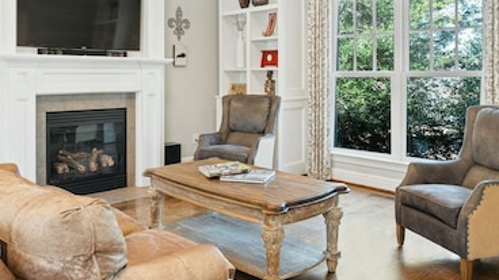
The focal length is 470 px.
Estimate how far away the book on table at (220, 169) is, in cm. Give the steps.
Endpoints: (200, 173), (248, 165)
True size: about 33.2 cm
Size in the image = sqrt((248 - 200)^2 + (173 - 165)^2) = 49 px
Depth = focal length * true size / size in the image = 470 * 33.2 / 49 = 318.4 cm
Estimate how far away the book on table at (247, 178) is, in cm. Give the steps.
Endpoints: (219, 177), (274, 177)
True size: about 35.8 cm
Size in the image = 274 - 219 = 55 px
Depth = focal length * true size / size in the image = 470 * 35.8 / 55 = 305.9 cm
